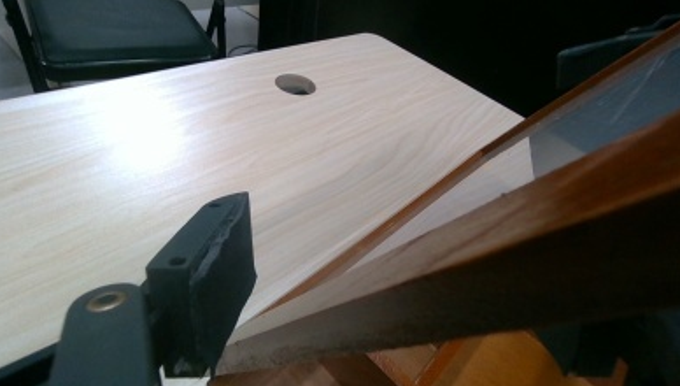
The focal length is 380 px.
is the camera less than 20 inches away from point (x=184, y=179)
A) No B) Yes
B
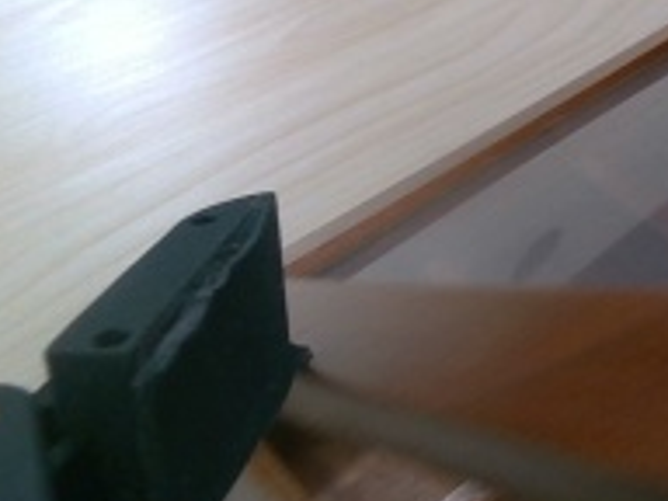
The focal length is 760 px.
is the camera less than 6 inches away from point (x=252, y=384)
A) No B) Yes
B
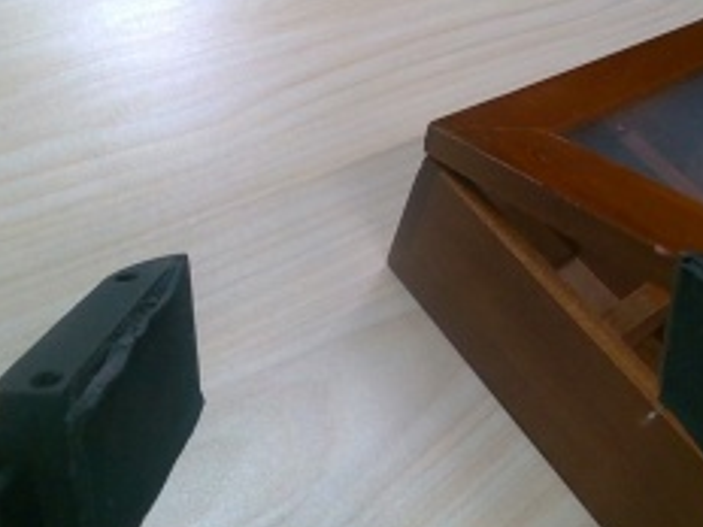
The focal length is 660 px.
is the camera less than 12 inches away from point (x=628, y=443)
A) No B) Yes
B
